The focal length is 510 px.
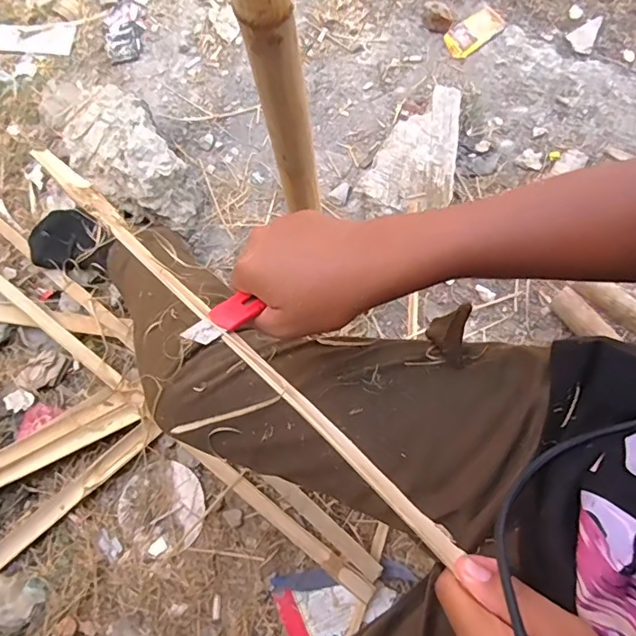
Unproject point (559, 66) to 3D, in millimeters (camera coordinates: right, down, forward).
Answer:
(416, -433, 874)

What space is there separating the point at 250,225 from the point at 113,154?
0.790 feet

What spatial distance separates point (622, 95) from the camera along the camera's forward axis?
0.851 metres

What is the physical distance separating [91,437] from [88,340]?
0.148m

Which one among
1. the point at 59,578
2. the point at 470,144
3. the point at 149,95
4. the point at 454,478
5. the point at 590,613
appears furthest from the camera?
the point at 149,95

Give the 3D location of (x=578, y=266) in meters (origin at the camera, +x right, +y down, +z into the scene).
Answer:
(0.170, -0.034, 0.331)

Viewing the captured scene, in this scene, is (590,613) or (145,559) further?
(145,559)

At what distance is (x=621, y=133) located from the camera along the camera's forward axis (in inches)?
32.93

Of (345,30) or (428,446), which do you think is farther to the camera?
(345,30)

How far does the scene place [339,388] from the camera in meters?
0.399

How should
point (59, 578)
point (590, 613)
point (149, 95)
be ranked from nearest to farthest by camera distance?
1. point (590, 613)
2. point (59, 578)
3. point (149, 95)

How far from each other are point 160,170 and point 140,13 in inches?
18.56

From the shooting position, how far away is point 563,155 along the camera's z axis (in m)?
0.836

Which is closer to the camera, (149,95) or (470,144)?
(470,144)

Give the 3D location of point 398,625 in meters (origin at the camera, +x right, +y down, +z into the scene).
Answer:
(0.054, 0.205, 0.340)

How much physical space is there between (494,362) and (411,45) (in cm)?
76.8

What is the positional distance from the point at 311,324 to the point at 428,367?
0.346ft

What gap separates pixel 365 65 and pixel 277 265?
2.444 feet

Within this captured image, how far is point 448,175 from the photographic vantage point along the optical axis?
793 millimetres

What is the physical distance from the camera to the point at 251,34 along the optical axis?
386 millimetres

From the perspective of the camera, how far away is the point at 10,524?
27.77 inches

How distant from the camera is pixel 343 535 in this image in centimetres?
64.3

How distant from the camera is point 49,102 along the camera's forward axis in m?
0.947
